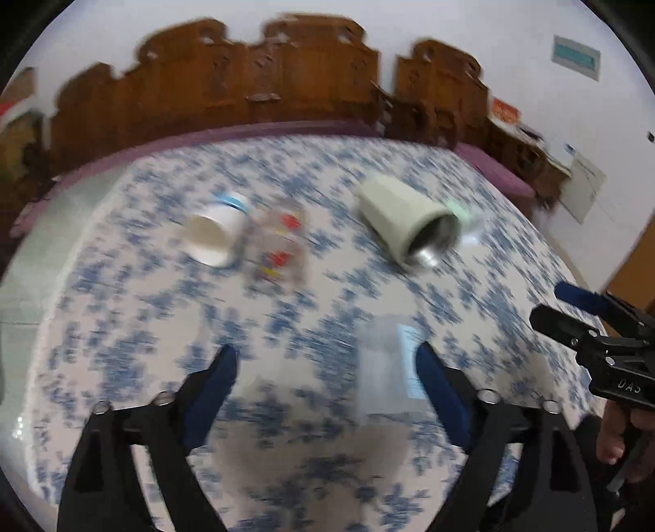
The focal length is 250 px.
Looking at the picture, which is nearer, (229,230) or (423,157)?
(229,230)

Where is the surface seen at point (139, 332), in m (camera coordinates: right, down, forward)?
(-0.204, 0.060, 0.214)

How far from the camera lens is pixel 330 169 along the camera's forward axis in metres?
0.484

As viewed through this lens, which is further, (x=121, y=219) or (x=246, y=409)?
(x=121, y=219)

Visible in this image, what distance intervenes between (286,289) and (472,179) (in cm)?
60.5

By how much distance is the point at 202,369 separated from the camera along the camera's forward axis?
0.203 m

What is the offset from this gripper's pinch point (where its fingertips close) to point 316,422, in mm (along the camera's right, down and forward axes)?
(-8, 86, 55)

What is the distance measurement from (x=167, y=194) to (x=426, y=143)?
2.686ft

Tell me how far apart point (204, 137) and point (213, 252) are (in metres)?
0.979

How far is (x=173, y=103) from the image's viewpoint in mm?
878

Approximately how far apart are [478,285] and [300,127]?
107.0cm

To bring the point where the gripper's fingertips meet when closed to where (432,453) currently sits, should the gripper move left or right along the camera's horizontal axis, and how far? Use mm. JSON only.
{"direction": "right", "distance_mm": 93}

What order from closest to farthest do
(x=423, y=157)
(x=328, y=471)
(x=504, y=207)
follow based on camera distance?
1. (x=328, y=471)
2. (x=504, y=207)
3. (x=423, y=157)

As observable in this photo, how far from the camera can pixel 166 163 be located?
0.483 m

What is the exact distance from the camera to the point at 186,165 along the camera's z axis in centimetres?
47.5

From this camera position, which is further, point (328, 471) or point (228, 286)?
point (228, 286)

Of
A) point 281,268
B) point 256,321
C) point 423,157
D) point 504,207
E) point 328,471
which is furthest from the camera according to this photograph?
point 423,157

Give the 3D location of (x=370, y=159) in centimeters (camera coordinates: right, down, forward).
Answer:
(10.3, -28.2, 54.6)

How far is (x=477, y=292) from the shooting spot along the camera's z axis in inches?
11.66

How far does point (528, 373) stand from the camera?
0.717 feet

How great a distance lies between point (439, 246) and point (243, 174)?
37.7cm

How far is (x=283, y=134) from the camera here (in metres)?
0.943

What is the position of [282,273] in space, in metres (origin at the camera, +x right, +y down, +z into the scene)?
(-0.051, -0.005, 0.286)

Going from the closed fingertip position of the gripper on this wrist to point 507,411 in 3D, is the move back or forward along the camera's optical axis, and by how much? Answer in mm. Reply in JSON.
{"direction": "back", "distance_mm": 71}

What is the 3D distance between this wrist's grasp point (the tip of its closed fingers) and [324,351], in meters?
0.106

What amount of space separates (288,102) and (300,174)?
0.899 metres

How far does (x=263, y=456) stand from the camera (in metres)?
0.160
